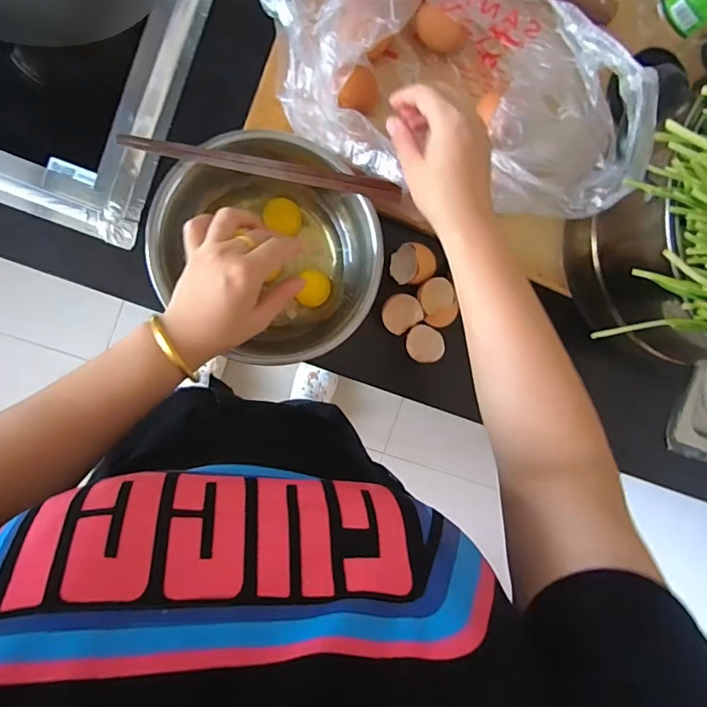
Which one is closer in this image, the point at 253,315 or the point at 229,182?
the point at 253,315

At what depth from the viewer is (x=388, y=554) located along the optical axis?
0.720 feet

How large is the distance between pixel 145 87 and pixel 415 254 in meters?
0.313

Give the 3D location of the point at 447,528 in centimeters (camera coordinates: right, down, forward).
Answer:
(5.3, 9.8, 25.3)

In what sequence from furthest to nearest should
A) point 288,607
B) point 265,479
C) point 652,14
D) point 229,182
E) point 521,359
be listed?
point 652,14 > point 229,182 > point 521,359 > point 265,479 > point 288,607

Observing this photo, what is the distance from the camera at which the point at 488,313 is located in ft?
1.116

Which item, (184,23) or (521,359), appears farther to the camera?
(184,23)

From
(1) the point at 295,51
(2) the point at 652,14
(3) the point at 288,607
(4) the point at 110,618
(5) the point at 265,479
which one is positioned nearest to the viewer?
(4) the point at 110,618

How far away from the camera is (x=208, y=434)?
45.4 centimetres

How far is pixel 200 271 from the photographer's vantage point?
340 mm

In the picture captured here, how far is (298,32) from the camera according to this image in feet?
1.144

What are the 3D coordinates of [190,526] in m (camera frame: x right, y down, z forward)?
(-0.075, 0.080, 0.210)

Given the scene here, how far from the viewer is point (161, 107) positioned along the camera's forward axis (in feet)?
1.526

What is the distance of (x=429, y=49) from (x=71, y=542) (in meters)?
0.536

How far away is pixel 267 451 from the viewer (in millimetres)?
484

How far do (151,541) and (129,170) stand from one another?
1.288 feet

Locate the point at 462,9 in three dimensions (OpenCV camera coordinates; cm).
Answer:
(9.9, -31.1, 42.2)

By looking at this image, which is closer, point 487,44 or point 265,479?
point 265,479

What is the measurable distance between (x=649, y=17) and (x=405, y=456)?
1.026 metres

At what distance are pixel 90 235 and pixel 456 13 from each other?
0.409 meters

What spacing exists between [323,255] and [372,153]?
0.387 ft

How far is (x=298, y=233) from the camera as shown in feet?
1.621

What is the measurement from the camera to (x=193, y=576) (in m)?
0.191
